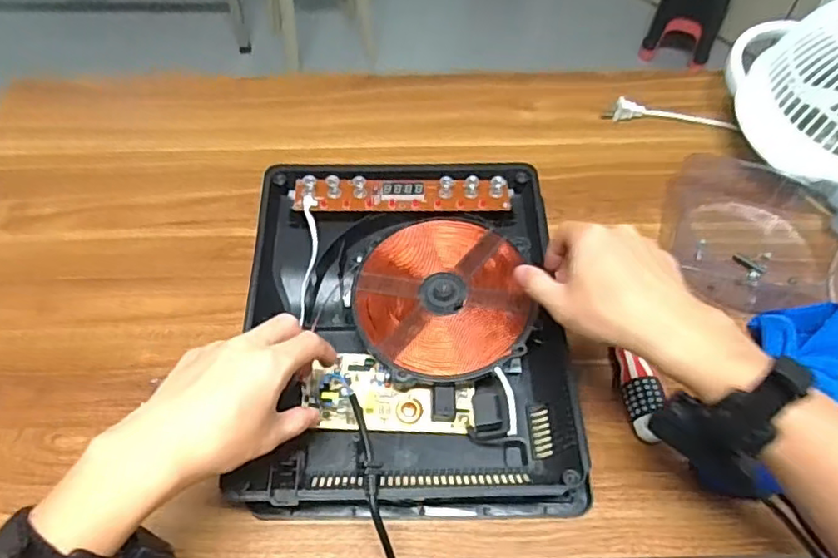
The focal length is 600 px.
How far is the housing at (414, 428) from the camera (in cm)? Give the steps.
Edge pixels: (220, 479), (589, 479)
Physical size: about 33.0 cm
Size in pixels = 589 - 220 = 369 px
Depth = focal length * physical size / size in pixels = 600 * 33.0 / 369 = 53.7 cm
